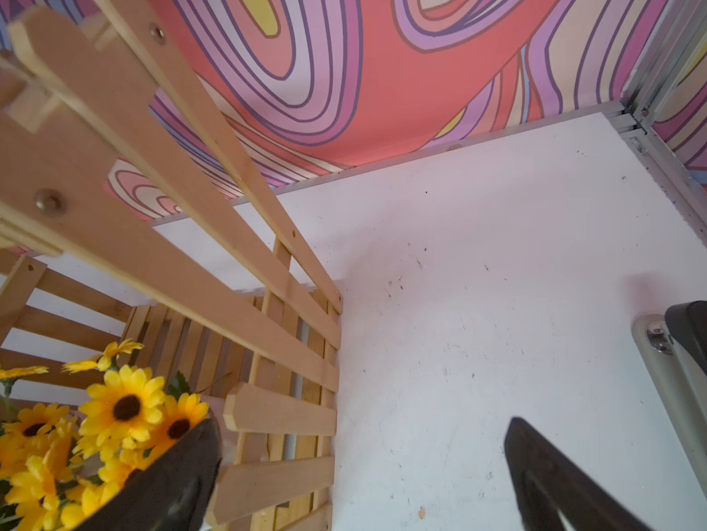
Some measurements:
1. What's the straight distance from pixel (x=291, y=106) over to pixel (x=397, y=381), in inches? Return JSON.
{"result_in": 14}
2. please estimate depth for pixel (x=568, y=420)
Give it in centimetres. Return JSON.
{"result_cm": 25}
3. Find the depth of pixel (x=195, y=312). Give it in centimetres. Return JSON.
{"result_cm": 13}
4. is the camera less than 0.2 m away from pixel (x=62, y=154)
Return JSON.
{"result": true}
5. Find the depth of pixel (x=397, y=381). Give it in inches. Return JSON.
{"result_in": 12}
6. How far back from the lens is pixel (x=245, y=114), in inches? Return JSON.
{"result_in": 16}
